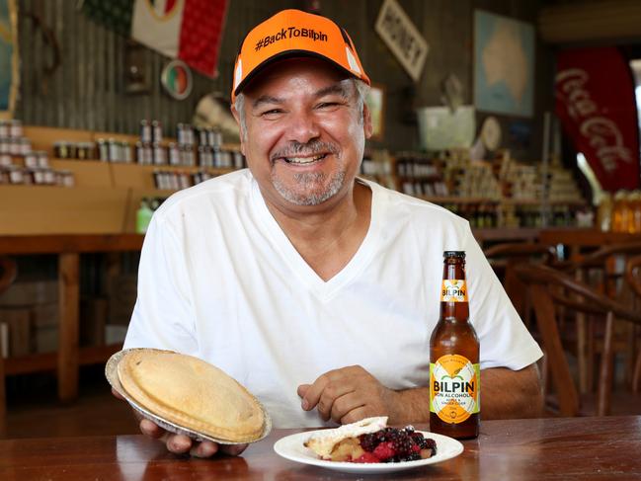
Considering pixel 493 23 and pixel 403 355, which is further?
pixel 493 23

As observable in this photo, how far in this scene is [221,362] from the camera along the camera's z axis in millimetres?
1752

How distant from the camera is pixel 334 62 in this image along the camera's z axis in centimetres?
172

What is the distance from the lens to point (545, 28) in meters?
12.2

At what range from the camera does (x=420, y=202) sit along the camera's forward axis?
1.96 meters

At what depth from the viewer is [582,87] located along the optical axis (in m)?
12.5

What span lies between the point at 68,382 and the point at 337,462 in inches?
179

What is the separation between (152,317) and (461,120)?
957cm

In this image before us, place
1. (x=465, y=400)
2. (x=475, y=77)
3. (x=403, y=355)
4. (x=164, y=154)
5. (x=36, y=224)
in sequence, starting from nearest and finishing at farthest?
(x=465, y=400) < (x=403, y=355) < (x=36, y=224) < (x=164, y=154) < (x=475, y=77)

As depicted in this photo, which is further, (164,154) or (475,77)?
(475,77)

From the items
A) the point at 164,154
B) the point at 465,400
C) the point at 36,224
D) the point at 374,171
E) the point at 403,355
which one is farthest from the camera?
the point at 374,171

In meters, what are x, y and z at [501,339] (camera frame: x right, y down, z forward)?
(0.36, 0.20, 1.78)

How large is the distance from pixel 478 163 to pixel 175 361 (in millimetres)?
9972

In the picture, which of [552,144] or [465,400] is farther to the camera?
[552,144]

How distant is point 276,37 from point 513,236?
24.7ft

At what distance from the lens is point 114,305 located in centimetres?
636

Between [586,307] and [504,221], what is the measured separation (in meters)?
8.15

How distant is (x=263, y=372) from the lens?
1.72m

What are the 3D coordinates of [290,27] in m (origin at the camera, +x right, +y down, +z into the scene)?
(-0.06, -0.42, 1.74)

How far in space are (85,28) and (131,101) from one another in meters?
0.70

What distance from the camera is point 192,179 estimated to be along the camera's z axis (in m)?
7.56

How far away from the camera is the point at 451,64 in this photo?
36.4 feet

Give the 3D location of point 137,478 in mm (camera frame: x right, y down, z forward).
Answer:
(-215, 280, 1046)
